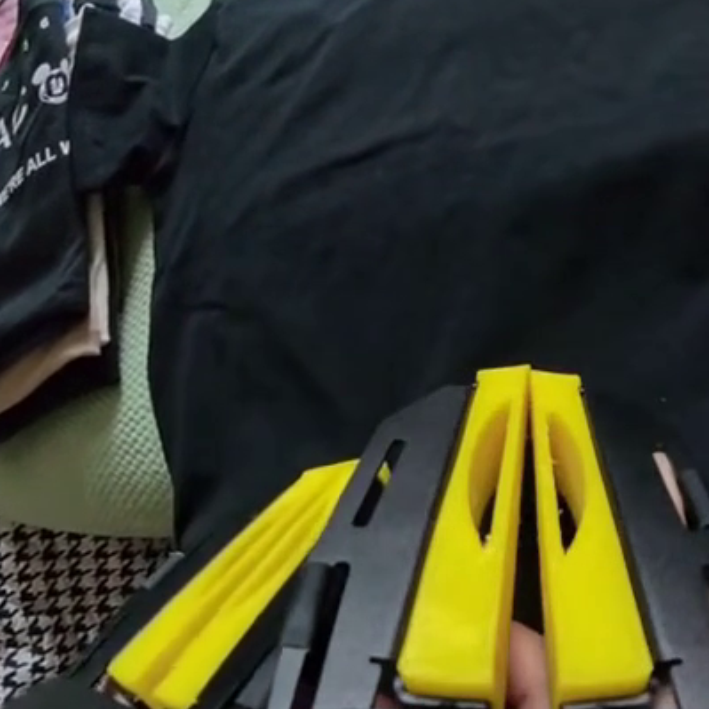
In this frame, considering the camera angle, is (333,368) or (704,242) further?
(333,368)

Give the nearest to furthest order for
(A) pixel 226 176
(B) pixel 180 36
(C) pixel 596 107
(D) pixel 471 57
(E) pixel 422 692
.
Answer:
(E) pixel 422 692, (C) pixel 596 107, (D) pixel 471 57, (A) pixel 226 176, (B) pixel 180 36

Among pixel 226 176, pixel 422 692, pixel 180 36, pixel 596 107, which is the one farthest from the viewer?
pixel 180 36

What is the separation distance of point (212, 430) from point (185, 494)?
0.05 metres

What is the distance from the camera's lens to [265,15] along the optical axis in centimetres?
40.8

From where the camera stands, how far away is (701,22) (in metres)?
0.20

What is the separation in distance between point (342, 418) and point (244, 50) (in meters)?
0.34

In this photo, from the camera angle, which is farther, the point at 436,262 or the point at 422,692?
the point at 436,262

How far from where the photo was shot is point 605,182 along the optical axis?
203 mm

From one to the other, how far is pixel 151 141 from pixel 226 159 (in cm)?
8.5

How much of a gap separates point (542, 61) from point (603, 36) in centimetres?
3.9

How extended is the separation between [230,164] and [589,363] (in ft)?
0.97

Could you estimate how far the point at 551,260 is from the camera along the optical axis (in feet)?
0.69

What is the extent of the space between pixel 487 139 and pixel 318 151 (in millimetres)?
116

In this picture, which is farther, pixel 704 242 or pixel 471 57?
pixel 471 57

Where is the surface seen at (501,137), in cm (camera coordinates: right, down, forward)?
(7.1, -11.7, 24.4)

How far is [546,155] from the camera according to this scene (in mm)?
225

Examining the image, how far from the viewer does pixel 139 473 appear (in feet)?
1.24

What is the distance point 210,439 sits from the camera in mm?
322

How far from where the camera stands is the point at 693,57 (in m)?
0.19

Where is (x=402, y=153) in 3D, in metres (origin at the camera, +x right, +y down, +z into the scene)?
(0.022, -0.115, 0.278)

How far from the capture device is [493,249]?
0.23 meters

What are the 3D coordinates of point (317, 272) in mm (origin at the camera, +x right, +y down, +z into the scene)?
(-22, -46, 292)
